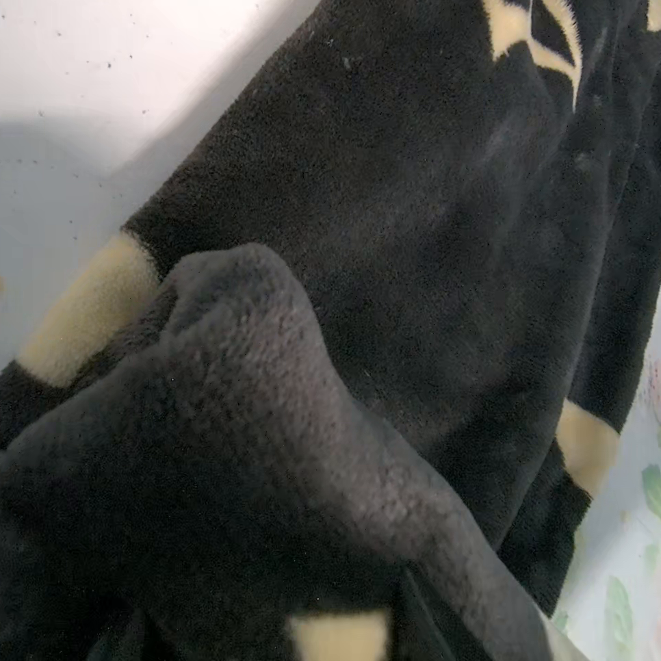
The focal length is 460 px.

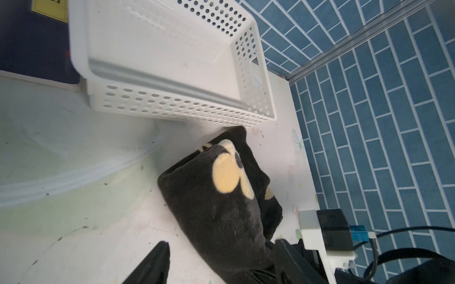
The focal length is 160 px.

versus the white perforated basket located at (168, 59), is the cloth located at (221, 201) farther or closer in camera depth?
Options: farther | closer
closer
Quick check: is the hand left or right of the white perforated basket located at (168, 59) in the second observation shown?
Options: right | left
right
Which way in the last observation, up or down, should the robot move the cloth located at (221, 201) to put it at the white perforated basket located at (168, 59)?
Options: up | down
up
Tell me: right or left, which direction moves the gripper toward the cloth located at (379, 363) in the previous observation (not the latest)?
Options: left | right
right
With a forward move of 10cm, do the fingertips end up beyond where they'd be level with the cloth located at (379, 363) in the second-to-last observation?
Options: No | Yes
Yes
